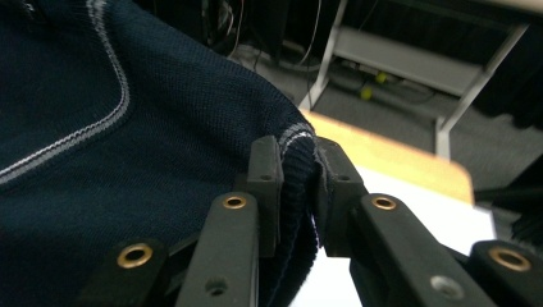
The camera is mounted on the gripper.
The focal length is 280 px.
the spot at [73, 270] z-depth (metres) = 0.127
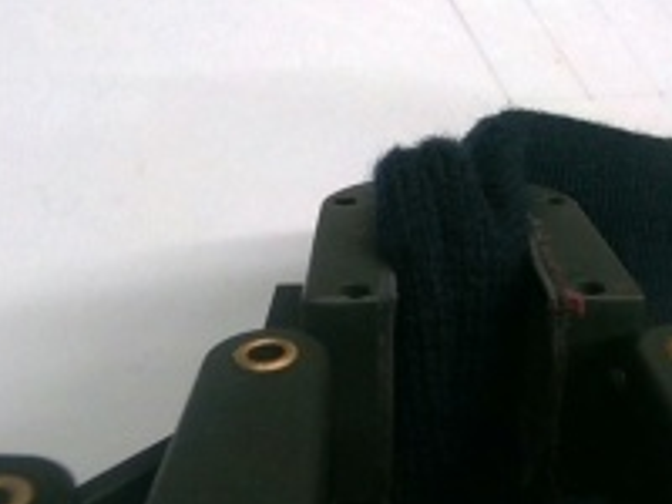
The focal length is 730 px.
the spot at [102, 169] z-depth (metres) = 0.168
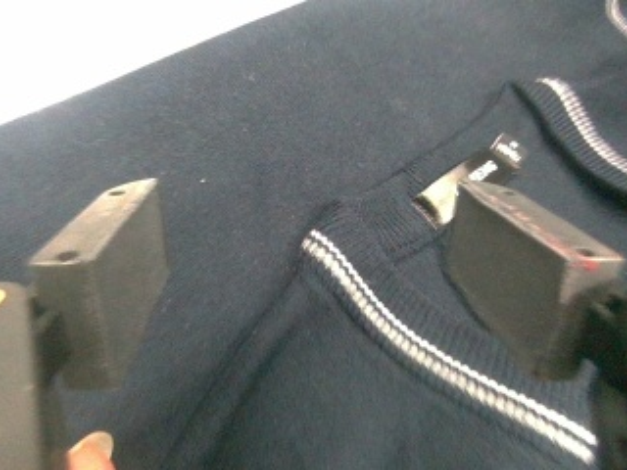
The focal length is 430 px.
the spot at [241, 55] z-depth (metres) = 0.184
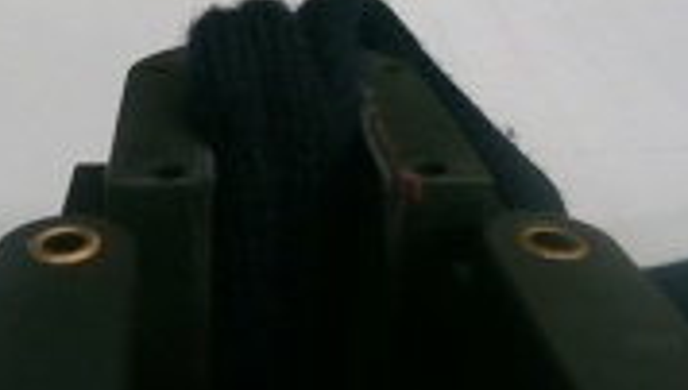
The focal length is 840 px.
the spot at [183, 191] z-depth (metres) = 0.083
